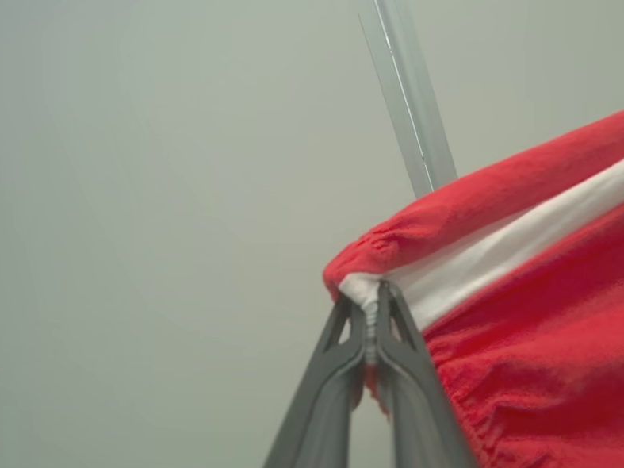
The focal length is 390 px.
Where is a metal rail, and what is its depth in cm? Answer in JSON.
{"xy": [411, 102], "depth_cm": 52.8}
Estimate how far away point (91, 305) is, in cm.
42.7
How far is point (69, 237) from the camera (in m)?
0.419
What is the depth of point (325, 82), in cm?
49.7
